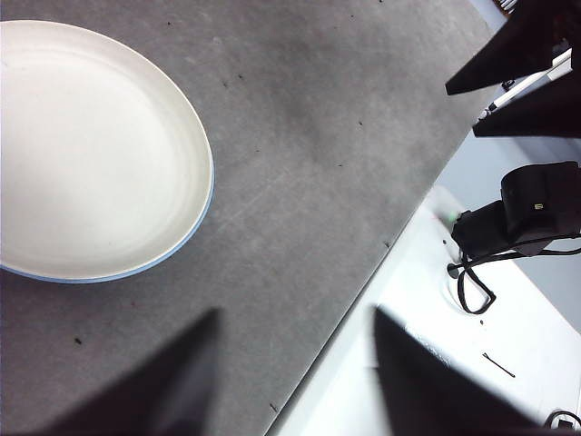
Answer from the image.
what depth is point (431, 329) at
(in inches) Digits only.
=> 18.1
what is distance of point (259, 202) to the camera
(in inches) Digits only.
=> 15.8
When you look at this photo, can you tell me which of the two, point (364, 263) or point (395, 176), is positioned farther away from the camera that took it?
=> point (395, 176)
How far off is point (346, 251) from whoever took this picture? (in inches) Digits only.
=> 17.3
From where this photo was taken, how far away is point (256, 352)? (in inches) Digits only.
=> 13.7
